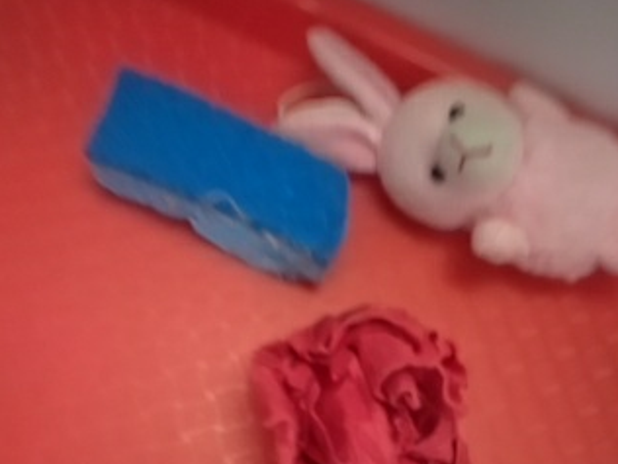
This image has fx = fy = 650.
Query: Find out if the spot seen at [360, 412] is farther than 5.7 cm from the camera
(yes/no)
Result: yes
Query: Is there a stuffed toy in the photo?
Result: Yes, there is.
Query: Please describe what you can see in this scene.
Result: A pale pink toy rabbit lies on its side on a red surface, next to a blue rectangular block. A crumpled red item sits near the bottom edge. The picture is somewhat blurry.
Query: From where the camera stands, is the surface at [499, 204] or the surface at [390, 453] closer?
Result: the surface at [390, 453]
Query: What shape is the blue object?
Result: A rectangular block
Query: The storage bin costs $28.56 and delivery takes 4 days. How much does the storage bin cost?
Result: The storage bin costs $28.56.
